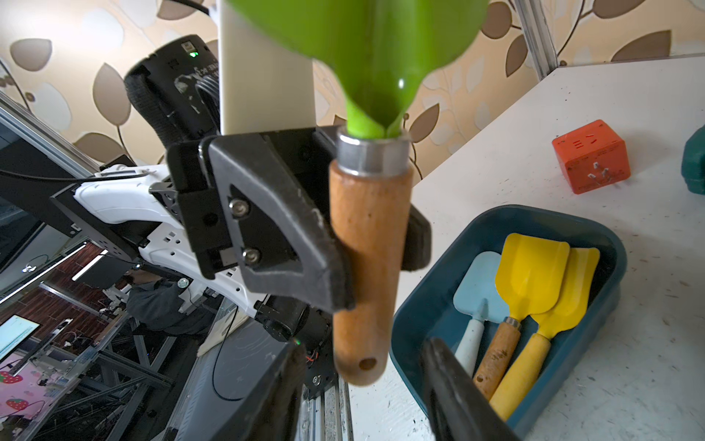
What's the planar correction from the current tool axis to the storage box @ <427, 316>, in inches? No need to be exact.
The in-plane displacement from the gripper axis to the storage box @ <427, 316> amounts to 4 inches to the right and 7 inches down.
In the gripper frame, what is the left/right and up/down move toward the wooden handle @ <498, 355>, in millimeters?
It's 144 millimeters to the right and 149 millimeters down.
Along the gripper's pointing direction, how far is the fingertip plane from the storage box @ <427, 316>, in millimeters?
It's 186 millimeters.
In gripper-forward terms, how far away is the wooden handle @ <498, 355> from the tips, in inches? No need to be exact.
4 inches from the fingertips.
